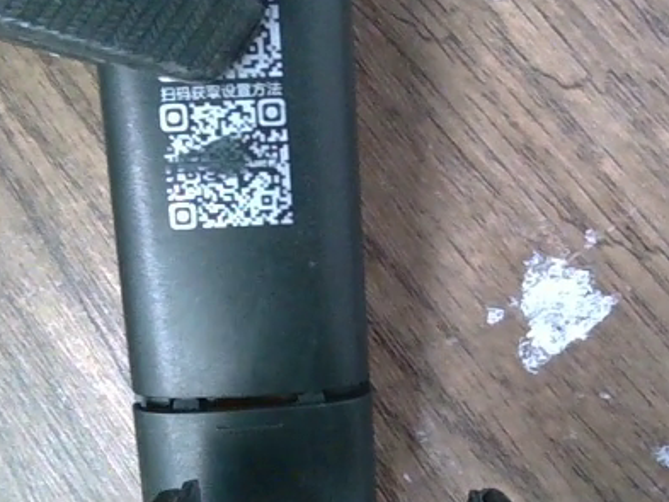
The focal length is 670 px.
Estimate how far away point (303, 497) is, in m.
0.103
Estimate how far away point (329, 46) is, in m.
0.095
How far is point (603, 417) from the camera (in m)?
0.118
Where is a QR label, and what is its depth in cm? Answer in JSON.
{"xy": [225, 128], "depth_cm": 9.5}
